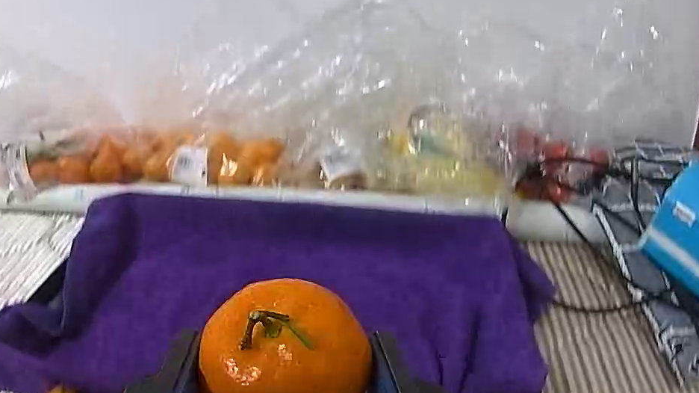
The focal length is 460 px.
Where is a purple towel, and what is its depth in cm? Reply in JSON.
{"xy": [453, 288], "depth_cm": 30.8}
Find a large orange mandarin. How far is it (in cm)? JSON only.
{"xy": [283, 351], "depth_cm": 9.7}
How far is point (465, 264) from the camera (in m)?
0.32
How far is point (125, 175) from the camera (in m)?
0.52
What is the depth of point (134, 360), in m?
0.29
